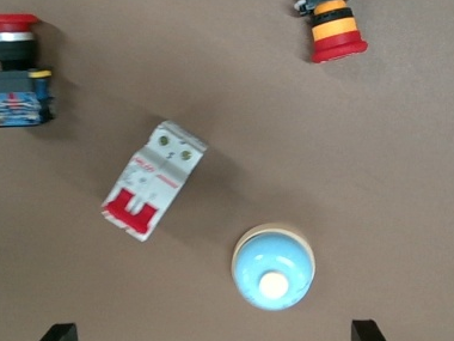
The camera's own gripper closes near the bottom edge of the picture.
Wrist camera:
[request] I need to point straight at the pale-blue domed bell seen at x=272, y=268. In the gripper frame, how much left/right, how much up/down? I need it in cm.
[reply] right: 3.2 cm / down: 3.6 cm
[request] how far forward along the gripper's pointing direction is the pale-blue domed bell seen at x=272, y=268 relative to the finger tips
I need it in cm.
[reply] approx. 16.3 cm
